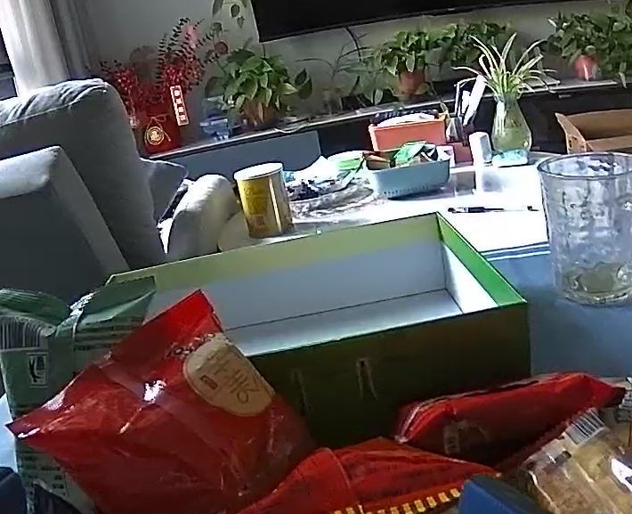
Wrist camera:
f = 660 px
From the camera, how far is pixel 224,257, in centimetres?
51

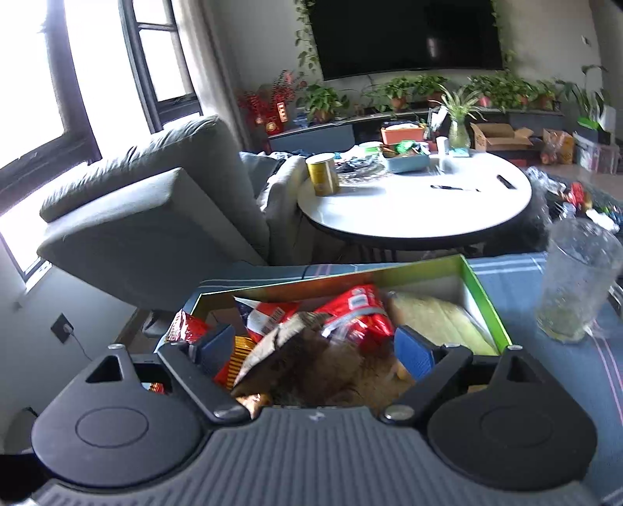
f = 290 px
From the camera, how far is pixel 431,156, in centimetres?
96

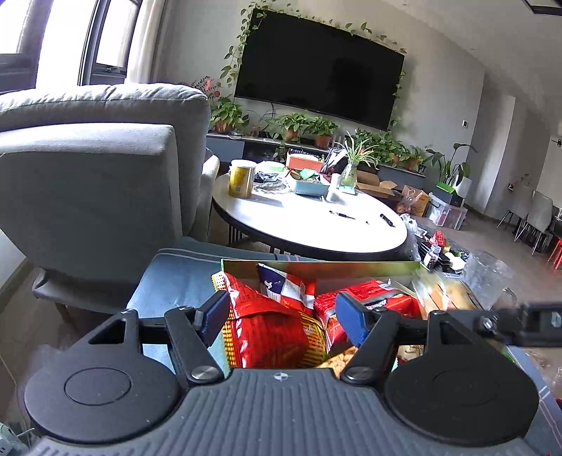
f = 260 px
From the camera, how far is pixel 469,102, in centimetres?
242

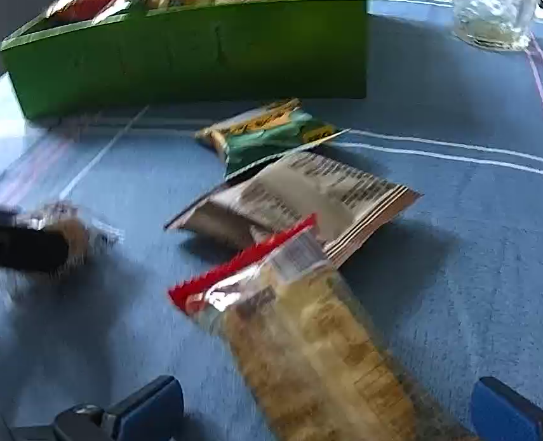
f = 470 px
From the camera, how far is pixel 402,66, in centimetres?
33

